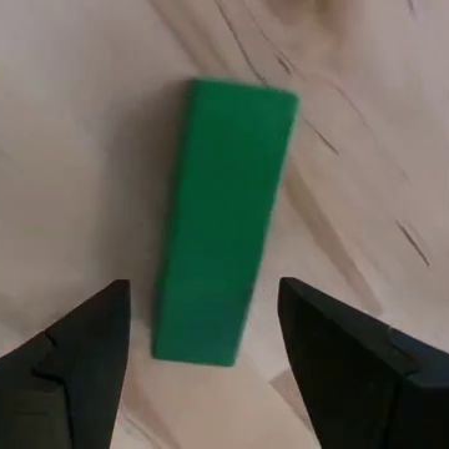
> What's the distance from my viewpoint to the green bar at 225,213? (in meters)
0.105 meters.
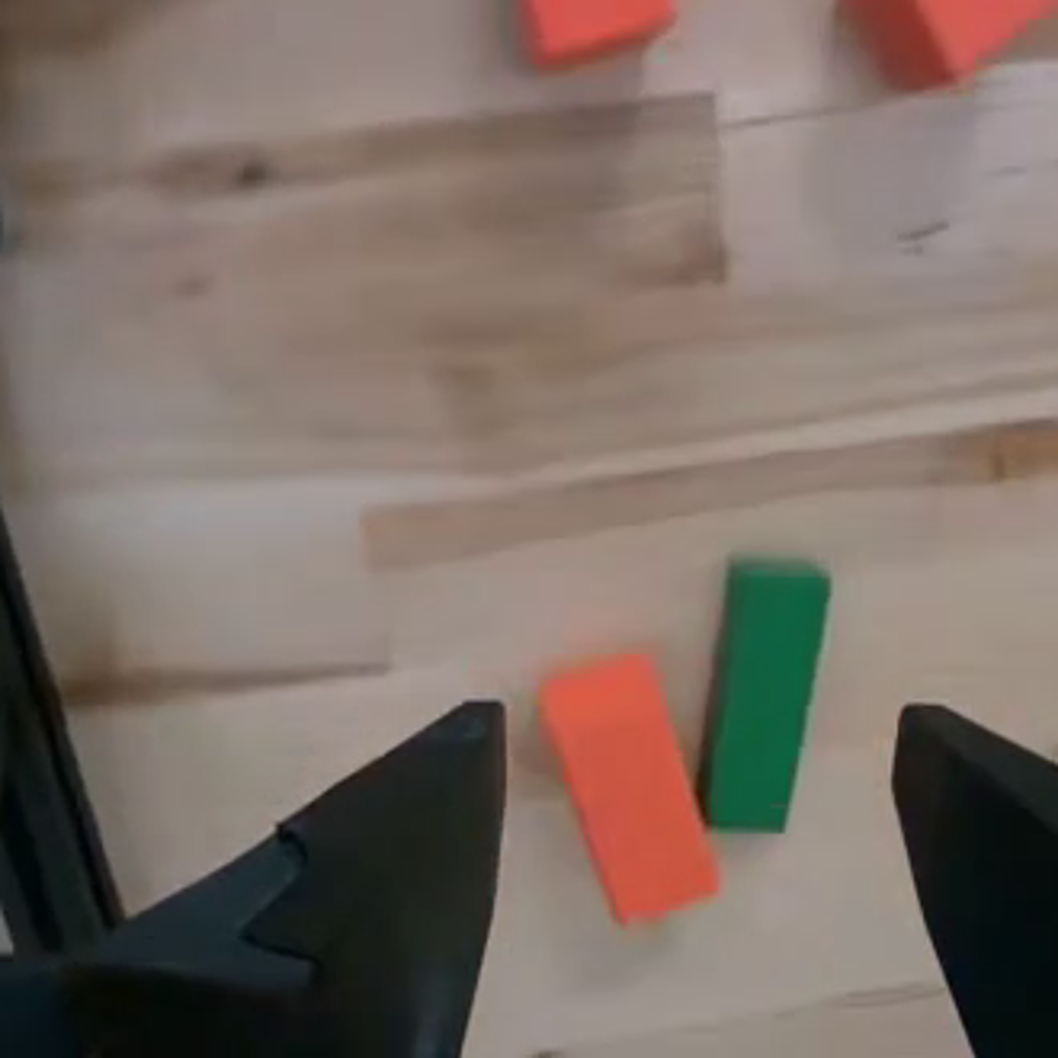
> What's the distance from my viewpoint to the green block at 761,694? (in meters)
0.278 meters.
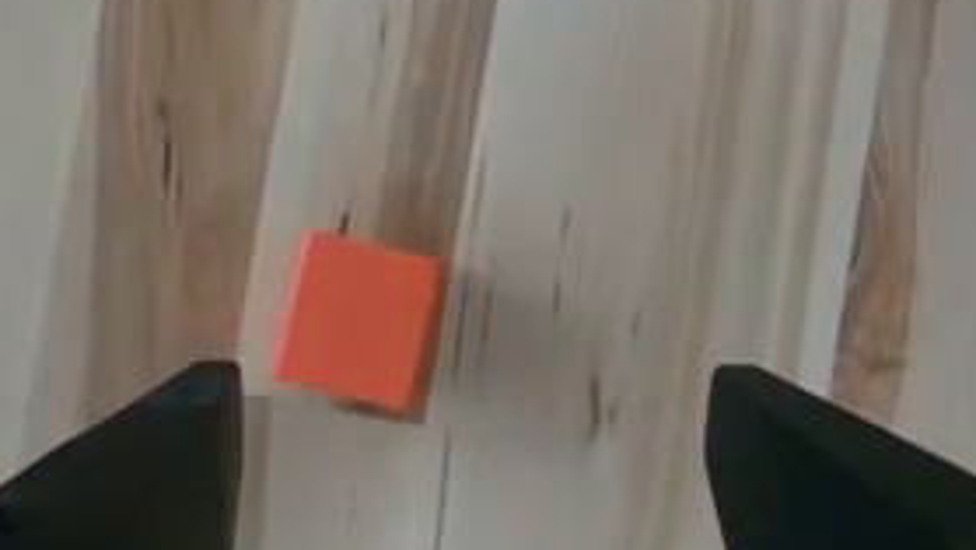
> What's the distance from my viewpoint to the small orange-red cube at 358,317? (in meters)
0.226 meters.
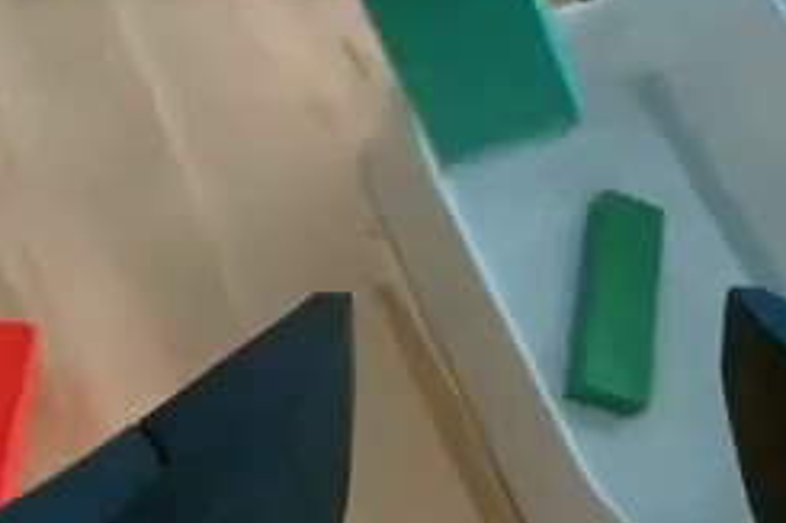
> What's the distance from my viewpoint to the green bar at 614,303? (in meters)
0.349 meters.
